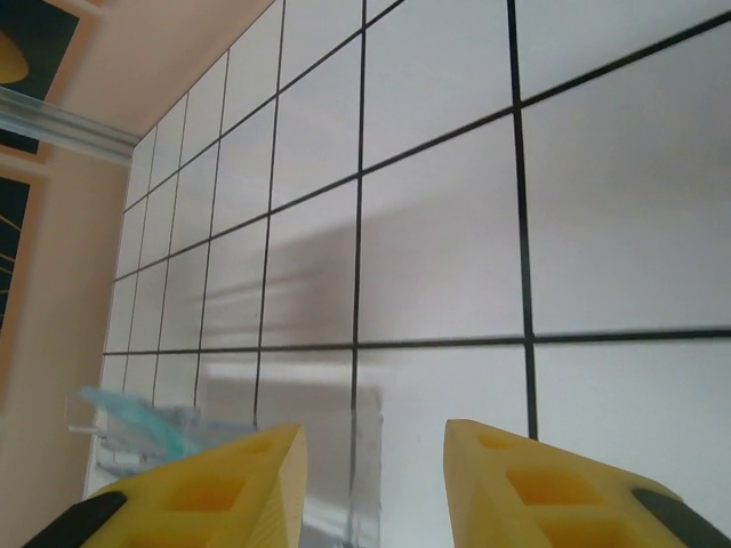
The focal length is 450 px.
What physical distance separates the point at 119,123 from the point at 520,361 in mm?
680

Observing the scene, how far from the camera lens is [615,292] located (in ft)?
0.51

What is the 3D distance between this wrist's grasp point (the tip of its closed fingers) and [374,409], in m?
0.14

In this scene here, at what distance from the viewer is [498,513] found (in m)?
0.06

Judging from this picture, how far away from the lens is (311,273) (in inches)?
11.19

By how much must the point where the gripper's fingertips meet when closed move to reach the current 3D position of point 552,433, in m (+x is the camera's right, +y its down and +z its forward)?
(0.065, 0.021, 0.069)

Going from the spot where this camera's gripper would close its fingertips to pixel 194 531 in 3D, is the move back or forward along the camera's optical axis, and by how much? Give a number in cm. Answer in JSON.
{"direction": "back", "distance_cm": 3.6}

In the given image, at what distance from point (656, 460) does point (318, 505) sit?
0.563 ft

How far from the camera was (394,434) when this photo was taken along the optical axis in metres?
0.21

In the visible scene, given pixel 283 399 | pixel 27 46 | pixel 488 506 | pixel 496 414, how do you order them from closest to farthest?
pixel 488 506 → pixel 496 414 → pixel 283 399 → pixel 27 46

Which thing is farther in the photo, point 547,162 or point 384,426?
point 384,426

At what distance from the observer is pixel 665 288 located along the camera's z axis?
143 millimetres

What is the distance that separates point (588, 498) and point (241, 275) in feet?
1.04

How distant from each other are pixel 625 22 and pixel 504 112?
5.3cm

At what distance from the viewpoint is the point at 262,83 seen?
0.38 metres

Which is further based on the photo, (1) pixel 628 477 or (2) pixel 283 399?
(2) pixel 283 399

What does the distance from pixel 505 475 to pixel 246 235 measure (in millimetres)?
318

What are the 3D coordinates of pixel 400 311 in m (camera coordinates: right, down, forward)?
(0.017, 0.016, 0.225)

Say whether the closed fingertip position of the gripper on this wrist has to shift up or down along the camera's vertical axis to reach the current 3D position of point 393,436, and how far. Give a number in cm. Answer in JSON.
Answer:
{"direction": "down", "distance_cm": 4.1}

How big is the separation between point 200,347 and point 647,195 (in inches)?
13.60

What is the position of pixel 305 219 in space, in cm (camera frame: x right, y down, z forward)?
(-3.9, -3.9, 29.9)

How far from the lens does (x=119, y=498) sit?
0.06 meters

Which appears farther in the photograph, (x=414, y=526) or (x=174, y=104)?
(x=174, y=104)

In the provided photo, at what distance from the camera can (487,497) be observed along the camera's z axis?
0.06m

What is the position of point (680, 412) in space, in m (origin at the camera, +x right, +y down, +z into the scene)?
(0.095, 0.041, 0.135)

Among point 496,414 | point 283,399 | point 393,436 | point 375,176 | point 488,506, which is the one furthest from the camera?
point 283,399

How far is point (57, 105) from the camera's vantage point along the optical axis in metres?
0.62
